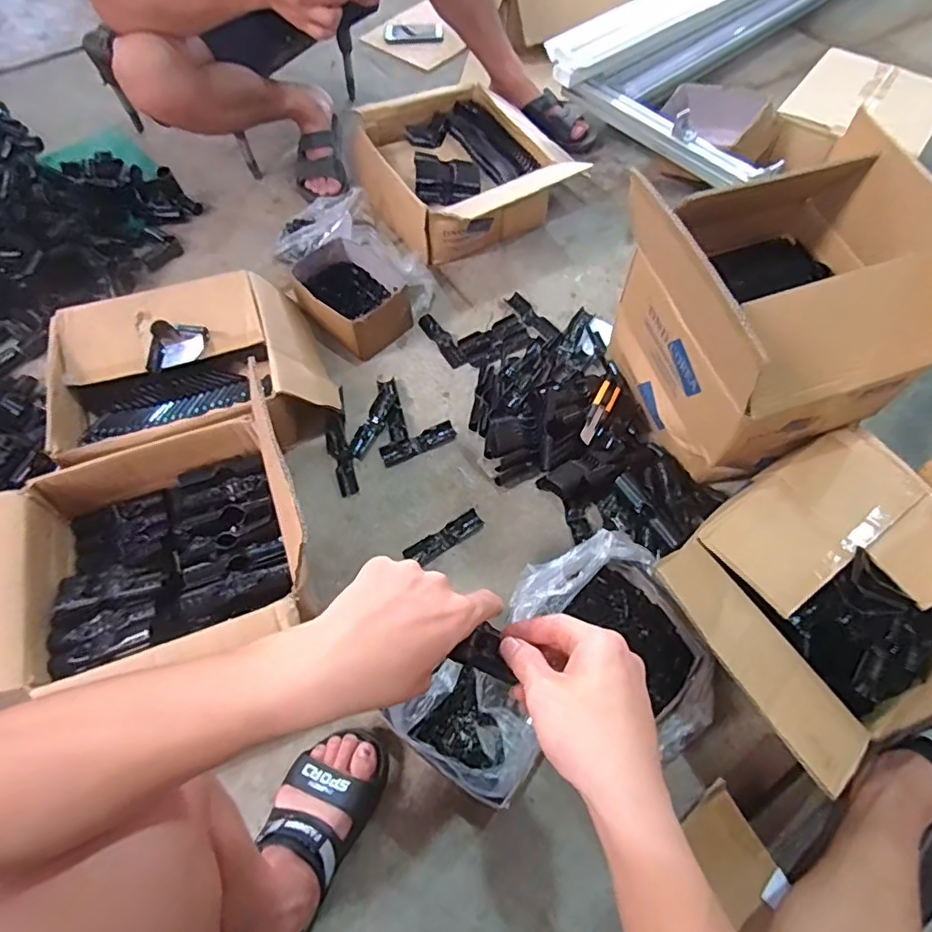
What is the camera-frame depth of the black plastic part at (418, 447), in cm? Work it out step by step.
Opposite edges: (382, 459), (455, 430)
True size across the line of sight ~ 13.2 cm
Size in pixels = sqrt((455 - 382)**2 + (459 - 430)**2) = 79 px
Focal length ~ 580 px
Distance from the camera = focal length * true size / size in pixels = 580 * 13.2 / 79 = 96.9 cm
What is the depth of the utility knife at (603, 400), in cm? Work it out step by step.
Opposite edges: (616, 372), (583, 444)
True size across the line of sight ~ 12.9 cm
Size in pixels = sqrt((616 - 583)**2 + (444 - 372)**2) = 79 px
Distance from the camera = focal length * true size / size in pixels = 580 * 12.9 / 79 = 94.7 cm
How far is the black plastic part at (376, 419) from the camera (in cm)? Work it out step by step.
Opposite edges: (394, 380), (355, 459)
True size across the line of sight ~ 15.0 cm
Size in pixels = sqrt((394 - 355)**2 + (459 - 380)**2) = 88 px
Distance from the camera = focal length * true size / size in pixels = 580 * 15.0 / 88 = 98.9 cm
